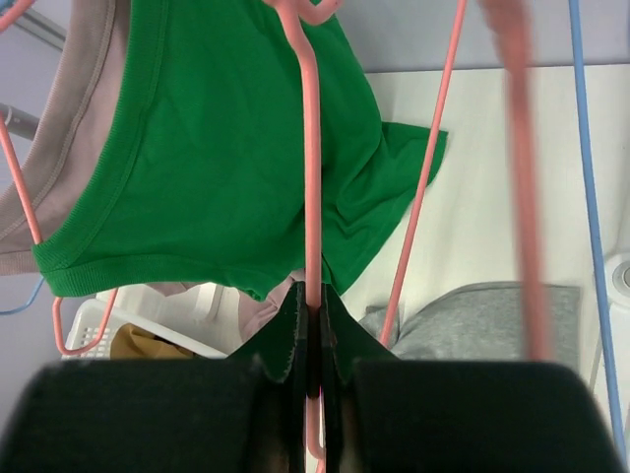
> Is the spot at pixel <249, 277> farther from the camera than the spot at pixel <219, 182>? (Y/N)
Y
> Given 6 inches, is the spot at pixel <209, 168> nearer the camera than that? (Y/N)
N
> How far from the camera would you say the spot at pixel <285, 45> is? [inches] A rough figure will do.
13 inches
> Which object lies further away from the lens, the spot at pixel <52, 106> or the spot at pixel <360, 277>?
the spot at pixel <360, 277>
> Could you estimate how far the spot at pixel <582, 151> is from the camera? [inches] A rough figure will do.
16 inches
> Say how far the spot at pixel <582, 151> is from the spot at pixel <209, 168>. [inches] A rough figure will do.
15 inches
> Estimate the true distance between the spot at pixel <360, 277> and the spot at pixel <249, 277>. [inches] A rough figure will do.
7 inches
